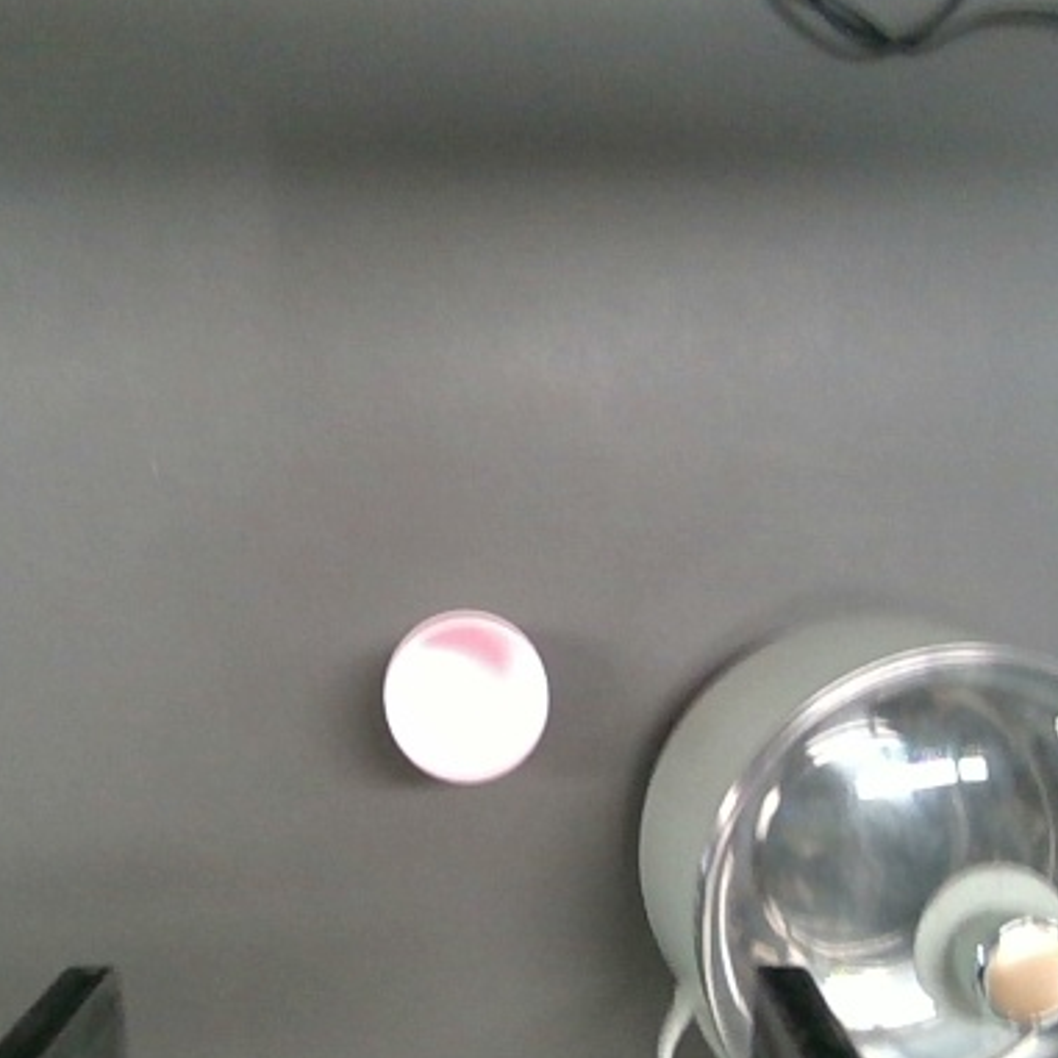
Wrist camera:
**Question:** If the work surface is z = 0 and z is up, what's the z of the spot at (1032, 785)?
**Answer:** It's 52 mm up.

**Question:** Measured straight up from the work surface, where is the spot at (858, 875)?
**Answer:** Its height is 40 mm.

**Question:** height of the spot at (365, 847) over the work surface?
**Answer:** Its height is 0 mm.

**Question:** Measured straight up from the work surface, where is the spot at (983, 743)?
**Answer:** Its height is 49 mm.

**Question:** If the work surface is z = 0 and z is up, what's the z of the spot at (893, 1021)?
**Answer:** Its height is 74 mm.

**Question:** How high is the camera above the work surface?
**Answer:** The camera is at 583 mm.

